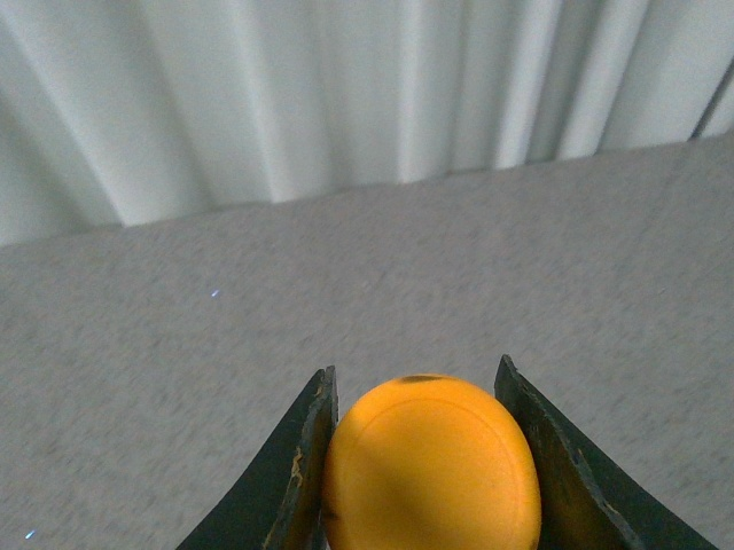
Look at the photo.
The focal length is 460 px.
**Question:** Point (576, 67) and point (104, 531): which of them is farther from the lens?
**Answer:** Point (576, 67)

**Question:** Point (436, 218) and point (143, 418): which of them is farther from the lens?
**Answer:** Point (436, 218)

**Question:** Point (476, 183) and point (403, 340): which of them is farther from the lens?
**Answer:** Point (476, 183)

